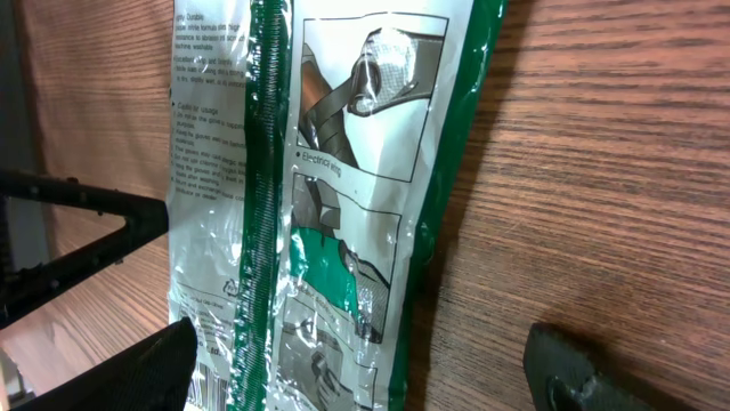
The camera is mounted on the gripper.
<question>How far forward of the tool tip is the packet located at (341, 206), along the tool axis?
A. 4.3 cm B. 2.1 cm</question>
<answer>B</answer>
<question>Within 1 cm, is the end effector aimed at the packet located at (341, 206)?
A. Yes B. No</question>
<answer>B</answer>
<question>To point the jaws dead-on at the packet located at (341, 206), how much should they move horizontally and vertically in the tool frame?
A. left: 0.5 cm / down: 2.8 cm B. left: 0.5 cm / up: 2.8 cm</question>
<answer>B</answer>
